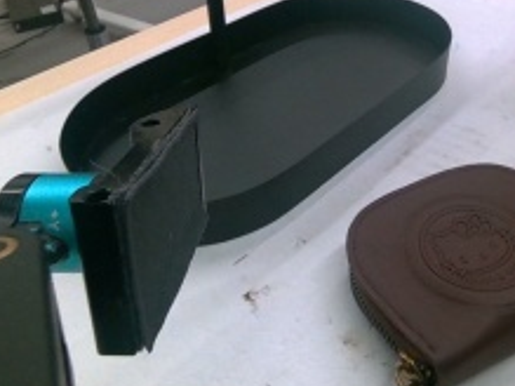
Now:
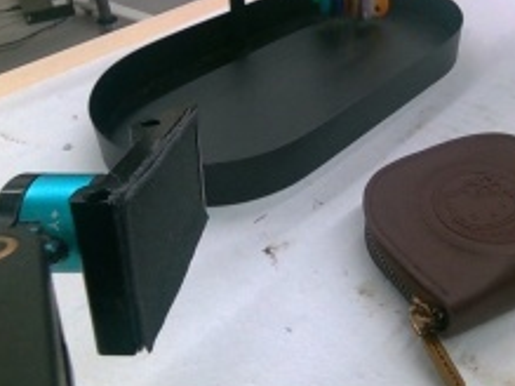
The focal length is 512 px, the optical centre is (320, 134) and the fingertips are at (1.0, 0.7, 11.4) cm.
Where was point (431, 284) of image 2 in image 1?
[417, 338]
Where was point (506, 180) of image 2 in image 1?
[497, 217]
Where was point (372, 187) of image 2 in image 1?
[358, 224]
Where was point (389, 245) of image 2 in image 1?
[373, 295]
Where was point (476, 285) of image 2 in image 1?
[464, 340]
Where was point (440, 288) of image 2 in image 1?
[427, 343]
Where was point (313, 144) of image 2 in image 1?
[299, 174]
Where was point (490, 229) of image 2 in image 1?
[480, 274]
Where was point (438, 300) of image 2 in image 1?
[425, 356]
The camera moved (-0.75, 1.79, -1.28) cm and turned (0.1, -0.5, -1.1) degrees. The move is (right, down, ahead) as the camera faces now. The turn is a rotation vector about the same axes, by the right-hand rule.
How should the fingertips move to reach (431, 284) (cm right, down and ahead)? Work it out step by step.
In image 1: (417, 338)
Lens distortion: small
With the camera's turn undone = (417, 338) rotated by (-0.1, 0.5, 1.1) degrees = (418, 341)
Shift in y = 341 − 284 = 57 px
Pixels from centre = 341 − 134 = 207 px
Depth = (focal length × move down − pixels from centre × move ahead) / shift = (512 × 1.79 − 207 × (-1.28)) / 57 = (916.48 − (-264.96)) / 57 = 1181.44 / 57 = 20.7 cm
Right of the camera = (x − centre x) × depth / focal length = (431 − 320) × 20.7 / 512 = 4.5 cm
Down from the camera = (y − centre y) × depth / focal length = (284 − 134) × 20.7 / 512 = 6.1 cm
Offset = (right, down, depth) − fingertips = (4.5, 6.1, 20.7) − (1.0, 0.7, 11.4) = (3.5, 5.4, 9.3) cm
Between the fingers? no
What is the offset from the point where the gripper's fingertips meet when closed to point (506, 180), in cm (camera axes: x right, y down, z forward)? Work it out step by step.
In image 1: (497, 217)
Lens distortion: small
With the camera's turn undone = (497, 217) rotated by (-0.1, 0.5, 1.1) degrees = (500, 222)
Shift in y = 222 − 180 = 42 px
Pixels from centre = 222 − 134 = 88 px
Depth = (focal length × move down − pixels from centre × move ahead) / shift = (512 × 1.79 − 88 × (-1.28)) / 42 = (916.48 − (-112.64)) / 42 = 1029.12 / 42 = 24.5 cm
Right of the camera = (x − centre x) × depth / focal length = (506 − 320) × 24.5 / 512 = 8.9 cm
Down from the camera = (y − centre y) × depth / focal length = (180 − 134) × 24.5 / 512 = 2.2 cm
Offset = (right, down, depth) − fingertips = (8.9, 2.2, 24.5) − (1.0, 0.7, 11.4) = (7.9, 1.5, 13.1) cm
Between the fingers? no
